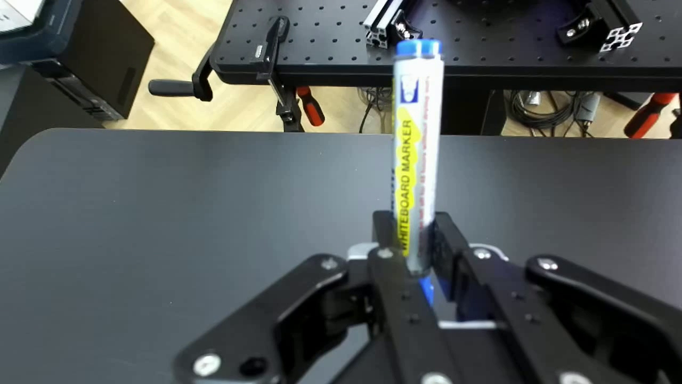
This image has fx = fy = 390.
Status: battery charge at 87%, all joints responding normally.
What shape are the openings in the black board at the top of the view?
They are small and round, laid out in a regular pattern.
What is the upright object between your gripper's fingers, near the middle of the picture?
A whiteboard marker
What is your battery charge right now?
87%
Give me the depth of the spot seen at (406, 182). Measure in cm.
around 15.3 cm
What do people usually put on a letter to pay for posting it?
A postage stamp
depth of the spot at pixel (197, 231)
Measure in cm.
around 47.2 cm
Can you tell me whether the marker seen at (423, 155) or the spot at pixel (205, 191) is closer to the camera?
the marker seen at (423, 155)
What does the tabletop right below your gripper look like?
It is a plain, smooth, dark grey surface.
